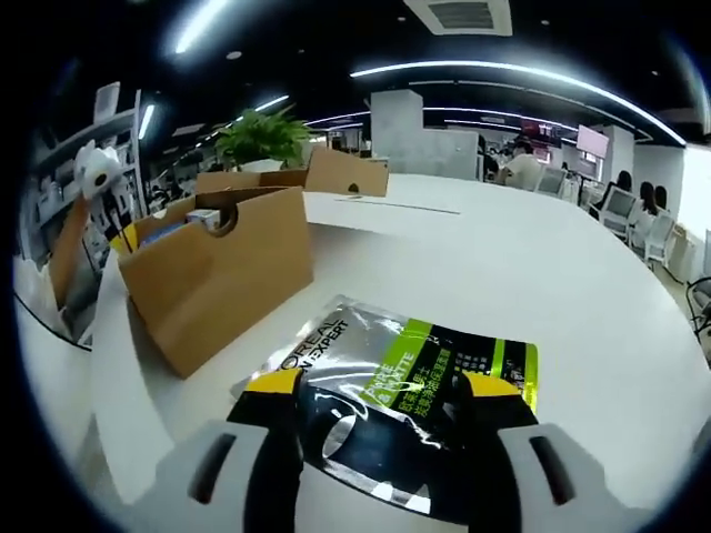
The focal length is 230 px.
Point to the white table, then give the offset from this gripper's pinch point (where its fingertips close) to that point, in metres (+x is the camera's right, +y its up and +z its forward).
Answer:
(533, 278), offset (0.166, 0.048, 0.085)

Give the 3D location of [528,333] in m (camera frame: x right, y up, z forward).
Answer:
(0.120, -0.048, 0.147)

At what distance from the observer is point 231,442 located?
0.046m

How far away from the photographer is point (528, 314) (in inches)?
6.48

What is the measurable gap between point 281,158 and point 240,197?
598 mm

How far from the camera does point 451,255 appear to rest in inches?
10.43

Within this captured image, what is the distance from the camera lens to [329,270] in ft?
0.798

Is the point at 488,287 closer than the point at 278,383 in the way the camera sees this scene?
No

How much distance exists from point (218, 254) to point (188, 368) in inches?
3.36

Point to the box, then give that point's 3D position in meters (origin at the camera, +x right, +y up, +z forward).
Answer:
(217,278), at (-0.103, -0.005, 0.130)

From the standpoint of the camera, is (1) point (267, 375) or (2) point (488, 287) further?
(2) point (488, 287)

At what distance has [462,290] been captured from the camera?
202 millimetres

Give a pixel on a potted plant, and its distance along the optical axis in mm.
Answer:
(261, 139), 642 mm

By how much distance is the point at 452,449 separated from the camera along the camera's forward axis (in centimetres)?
8.2

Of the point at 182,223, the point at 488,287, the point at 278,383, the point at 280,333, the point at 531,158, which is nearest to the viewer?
the point at 278,383

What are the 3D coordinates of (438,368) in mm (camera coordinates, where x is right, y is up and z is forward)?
(39, -58, 126)

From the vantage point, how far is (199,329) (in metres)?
0.122

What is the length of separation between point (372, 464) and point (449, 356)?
8.0 centimetres

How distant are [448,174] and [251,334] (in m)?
1.072

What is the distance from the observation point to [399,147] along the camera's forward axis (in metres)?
1.088
